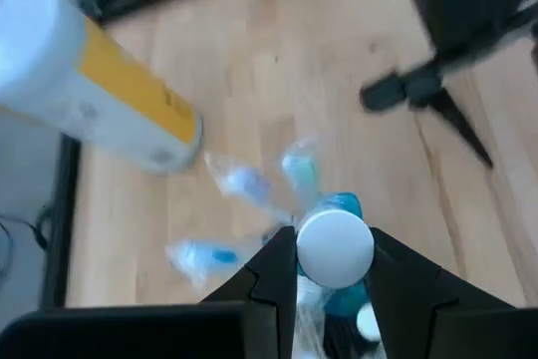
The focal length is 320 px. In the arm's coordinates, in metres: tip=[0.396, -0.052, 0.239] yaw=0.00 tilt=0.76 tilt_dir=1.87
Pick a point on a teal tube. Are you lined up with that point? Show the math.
Teal tube: at (332, 245)
Where the gripper would land if lowered vertically: (332, 238)
Gap right in the image: about 0.003 m
Gap up in the image: about -0.006 m
Image right, in the arm's axes = (cos(yaw), sin(yaw)) = (cos(0.00), sin(0.00)) = (1.000, 0.000)
Image up, in the arm's axes = (-sin(yaw), cos(yaw)) = (0.000, 1.000)
Move = gap right * image right + gap up * image up = 0.003 * (1.000, 0.000) + (-0.006) * (0.000, 1.000) = (0.003, -0.006) m
New position = tip + move = (0.396, -0.052) + (0.003, -0.006) = (0.399, -0.058) m
Length of the move = sqrt(0.003^2 + (-0.006)^2) = 0.007 m
Lined up (within 0.02 m)? 0.007 < 0.02, so yes
